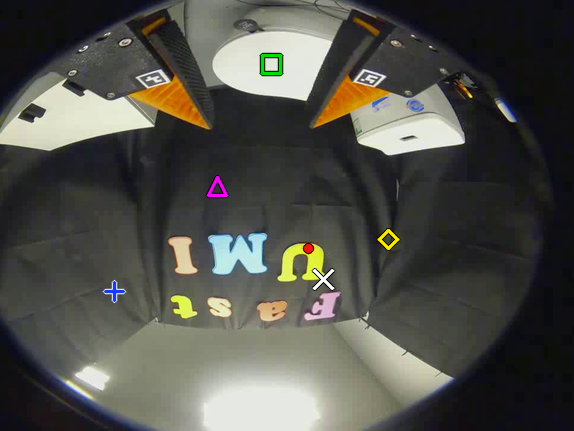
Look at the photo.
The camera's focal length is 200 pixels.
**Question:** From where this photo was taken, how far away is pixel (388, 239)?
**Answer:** 121.9 cm

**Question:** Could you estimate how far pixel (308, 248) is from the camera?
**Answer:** 120.3 cm

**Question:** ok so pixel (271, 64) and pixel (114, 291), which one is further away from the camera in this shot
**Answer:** pixel (114, 291)

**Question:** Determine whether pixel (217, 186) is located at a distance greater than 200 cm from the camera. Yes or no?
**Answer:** no

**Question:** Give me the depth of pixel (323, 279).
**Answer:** 125.5 cm

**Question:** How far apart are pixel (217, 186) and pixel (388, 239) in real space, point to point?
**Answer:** 118.0 cm

